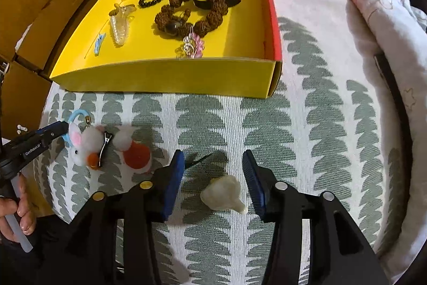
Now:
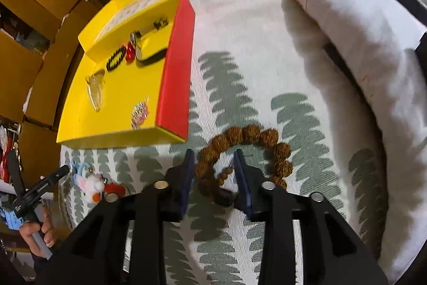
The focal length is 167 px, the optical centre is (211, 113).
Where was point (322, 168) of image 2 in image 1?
[374, 155]
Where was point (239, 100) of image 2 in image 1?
[321, 71]
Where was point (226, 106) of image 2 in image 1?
[311, 73]
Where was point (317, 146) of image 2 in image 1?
[372, 134]
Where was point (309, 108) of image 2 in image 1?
[370, 99]
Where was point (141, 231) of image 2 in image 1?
on the gripper
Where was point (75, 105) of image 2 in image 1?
[85, 38]
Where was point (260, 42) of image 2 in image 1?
[331, 29]
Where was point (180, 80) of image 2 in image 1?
hidden
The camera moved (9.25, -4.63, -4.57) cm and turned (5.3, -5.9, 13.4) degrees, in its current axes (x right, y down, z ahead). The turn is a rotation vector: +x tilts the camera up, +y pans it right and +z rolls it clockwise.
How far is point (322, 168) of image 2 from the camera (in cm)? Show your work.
Same point in image 1: (374, 155)
Lens distortion: too large to triangulate
Depth ≈ 13.9 cm
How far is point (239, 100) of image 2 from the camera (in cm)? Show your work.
Same point in image 1: (321, 71)
Lens distortion: too large to triangulate
Depth ≈ 18.8 cm
